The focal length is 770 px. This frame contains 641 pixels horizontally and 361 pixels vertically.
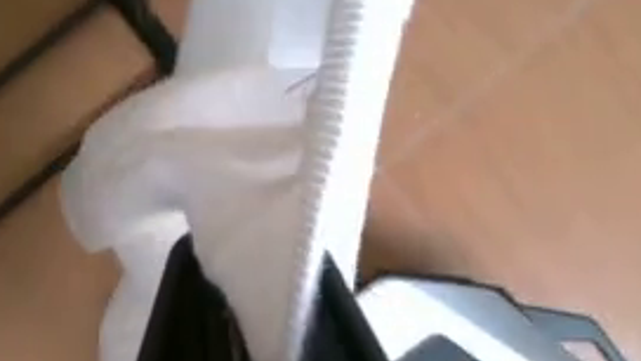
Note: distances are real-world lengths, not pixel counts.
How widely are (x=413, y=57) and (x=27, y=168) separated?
63.5cm

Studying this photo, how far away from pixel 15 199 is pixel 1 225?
4.8 centimetres

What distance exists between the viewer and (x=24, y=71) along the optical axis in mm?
1195

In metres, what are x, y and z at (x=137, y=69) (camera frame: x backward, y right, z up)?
(-1.216, -0.292, 0.177)

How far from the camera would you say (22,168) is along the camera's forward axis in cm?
117.4

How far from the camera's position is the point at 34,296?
1.149 m

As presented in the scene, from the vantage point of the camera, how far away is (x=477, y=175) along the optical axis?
1.266m

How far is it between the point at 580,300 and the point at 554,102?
12.24 inches

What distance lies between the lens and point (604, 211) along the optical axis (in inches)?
50.49

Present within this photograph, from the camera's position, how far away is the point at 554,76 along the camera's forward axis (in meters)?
1.304

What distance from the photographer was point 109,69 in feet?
3.973

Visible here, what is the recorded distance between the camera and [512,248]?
1.257m

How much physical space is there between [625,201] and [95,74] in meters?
0.851

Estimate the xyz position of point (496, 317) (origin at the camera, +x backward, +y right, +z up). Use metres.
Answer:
(-0.995, 0.214, -0.171)

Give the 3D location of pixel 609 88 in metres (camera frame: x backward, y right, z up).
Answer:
(-1.311, 0.437, 0.138)

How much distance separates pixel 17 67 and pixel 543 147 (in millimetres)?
833

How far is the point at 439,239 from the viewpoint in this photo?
124.4 centimetres

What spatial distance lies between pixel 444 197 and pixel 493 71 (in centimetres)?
21.1
